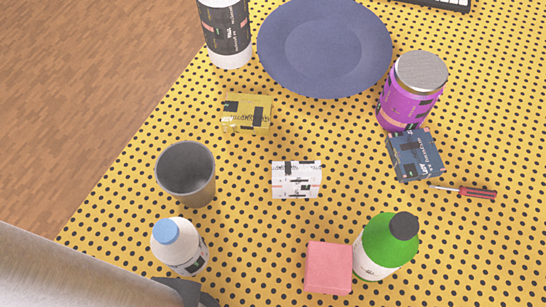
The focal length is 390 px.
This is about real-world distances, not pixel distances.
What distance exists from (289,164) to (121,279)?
324 millimetres

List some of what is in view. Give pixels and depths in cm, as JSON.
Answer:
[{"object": "box", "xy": [295, 179], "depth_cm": 56.9}, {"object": "cube", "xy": [328, 268], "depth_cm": 53.0}, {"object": "screwdriver", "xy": [470, 192], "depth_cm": 62.7}]

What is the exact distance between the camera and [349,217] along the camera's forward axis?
0.625 m

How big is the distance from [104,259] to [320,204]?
0.349 meters

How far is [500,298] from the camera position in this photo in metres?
0.568

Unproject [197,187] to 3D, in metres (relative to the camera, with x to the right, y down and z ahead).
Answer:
(-0.125, 0.057, 0.647)

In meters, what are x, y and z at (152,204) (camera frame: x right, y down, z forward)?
(-0.199, 0.085, 0.639)

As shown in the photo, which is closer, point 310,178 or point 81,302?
point 81,302

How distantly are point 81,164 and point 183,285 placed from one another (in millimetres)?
1180

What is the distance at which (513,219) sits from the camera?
2.036ft

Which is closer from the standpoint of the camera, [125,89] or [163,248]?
[163,248]

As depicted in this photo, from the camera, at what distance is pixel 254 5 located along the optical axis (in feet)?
2.755

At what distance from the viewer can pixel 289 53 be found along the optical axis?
30.46 inches

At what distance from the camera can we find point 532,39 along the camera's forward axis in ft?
2.584

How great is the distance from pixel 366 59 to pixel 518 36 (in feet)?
1.059

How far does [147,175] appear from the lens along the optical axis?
2.175ft

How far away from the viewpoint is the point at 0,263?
0.606 feet
